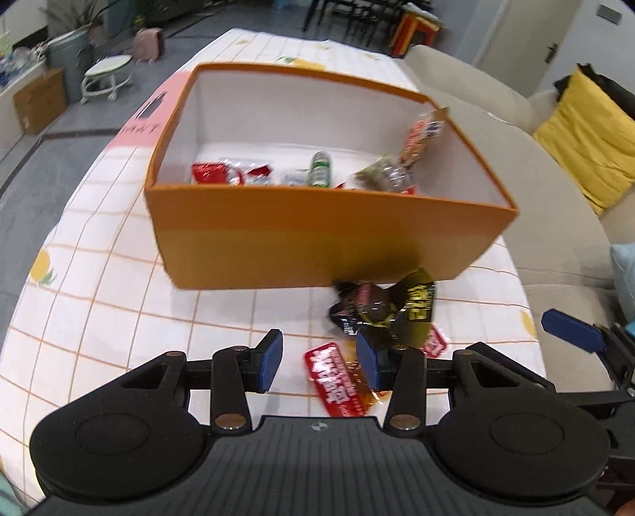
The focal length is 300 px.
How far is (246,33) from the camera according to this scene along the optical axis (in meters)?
0.71

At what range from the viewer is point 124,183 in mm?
275

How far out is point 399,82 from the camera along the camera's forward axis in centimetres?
67.5

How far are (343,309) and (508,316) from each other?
0.739 ft

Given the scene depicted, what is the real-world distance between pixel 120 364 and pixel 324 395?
160 millimetres

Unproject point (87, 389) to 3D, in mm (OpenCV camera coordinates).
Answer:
(-179, 96, 161)

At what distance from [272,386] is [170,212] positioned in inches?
5.62

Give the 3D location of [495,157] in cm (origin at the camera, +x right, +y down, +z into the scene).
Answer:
(40.2, -24.6, 55.7)

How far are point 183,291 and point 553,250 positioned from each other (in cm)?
58.7

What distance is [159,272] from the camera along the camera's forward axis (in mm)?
234

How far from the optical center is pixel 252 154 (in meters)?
0.34

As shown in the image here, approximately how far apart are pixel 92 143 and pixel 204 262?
1143mm

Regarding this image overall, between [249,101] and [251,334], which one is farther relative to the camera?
[249,101]

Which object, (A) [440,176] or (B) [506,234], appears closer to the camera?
(A) [440,176]

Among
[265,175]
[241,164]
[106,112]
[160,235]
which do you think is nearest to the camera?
[160,235]

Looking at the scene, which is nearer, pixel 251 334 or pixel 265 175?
pixel 251 334

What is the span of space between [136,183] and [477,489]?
1.190 feet

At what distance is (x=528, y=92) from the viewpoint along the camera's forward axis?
6.309 feet

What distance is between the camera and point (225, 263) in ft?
0.69

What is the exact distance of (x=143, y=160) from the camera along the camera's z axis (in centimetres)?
30.1

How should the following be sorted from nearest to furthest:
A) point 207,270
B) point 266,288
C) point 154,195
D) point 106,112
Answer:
point 154,195, point 207,270, point 266,288, point 106,112

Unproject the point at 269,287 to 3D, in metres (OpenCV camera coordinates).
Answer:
(-0.042, 0.018, 0.250)

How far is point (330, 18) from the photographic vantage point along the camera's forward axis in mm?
3136
